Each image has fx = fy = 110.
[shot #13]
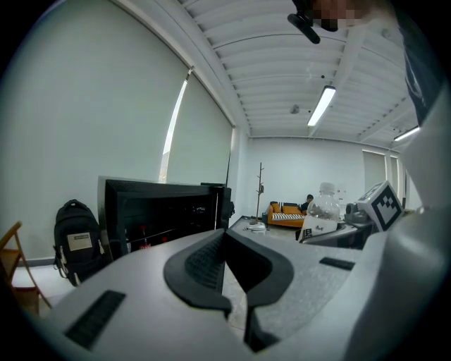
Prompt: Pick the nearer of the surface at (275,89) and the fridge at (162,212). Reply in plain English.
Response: Between the surface at (275,89) and the fridge at (162,212), the lens is nearest to the fridge at (162,212).

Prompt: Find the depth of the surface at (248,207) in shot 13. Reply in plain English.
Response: The distance between the lens and the surface at (248,207) in shot 13 is 329 cm.

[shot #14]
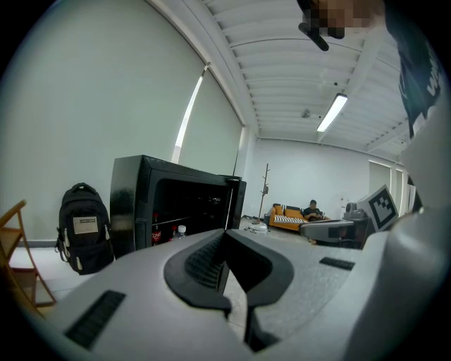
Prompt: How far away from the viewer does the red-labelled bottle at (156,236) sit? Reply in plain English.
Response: The distance from the camera to the red-labelled bottle at (156,236) is 40 cm.

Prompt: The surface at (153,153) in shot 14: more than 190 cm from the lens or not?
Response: No.

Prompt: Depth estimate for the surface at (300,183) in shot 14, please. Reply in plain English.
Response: The range from the camera to the surface at (300,183) in shot 14 is 283 cm.

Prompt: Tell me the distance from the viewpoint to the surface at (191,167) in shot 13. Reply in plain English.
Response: In camera coordinates, the surface at (191,167) in shot 13 has a depth of 136 cm.

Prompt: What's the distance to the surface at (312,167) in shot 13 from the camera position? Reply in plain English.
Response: The camera depth at the surface at (312,167) in shot 13 is 274 cm.

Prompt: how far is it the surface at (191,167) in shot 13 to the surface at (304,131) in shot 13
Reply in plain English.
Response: The vector from the surface at (191,167) in shot 13 to the surface at (304,131) in shot 13 has a length of 357 cm.

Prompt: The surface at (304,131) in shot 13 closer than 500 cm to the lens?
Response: Yes.

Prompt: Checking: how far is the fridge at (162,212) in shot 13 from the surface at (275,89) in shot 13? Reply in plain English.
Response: distance from the fridge at (162,212) in shot 13 to the surface at (275,89) in shot 13 is roughly 255 cm

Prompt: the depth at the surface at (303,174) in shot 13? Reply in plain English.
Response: Looking through the camera, the surface at (303,174) in shot 13 is about 282 cm away.

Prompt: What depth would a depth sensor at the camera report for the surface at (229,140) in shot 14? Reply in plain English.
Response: Relative to the camera, the surface at (229,140) in shot 14 sits at a depth of 210 cm.

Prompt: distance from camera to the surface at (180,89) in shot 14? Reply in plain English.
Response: Seen from the camera, the surface at (180,89) in shot 14 lies at a depth of 86 cm.

